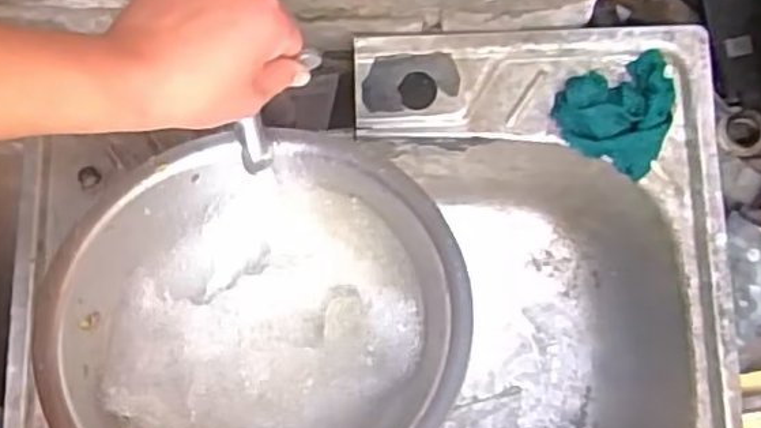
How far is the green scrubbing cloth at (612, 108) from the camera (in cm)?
61.4
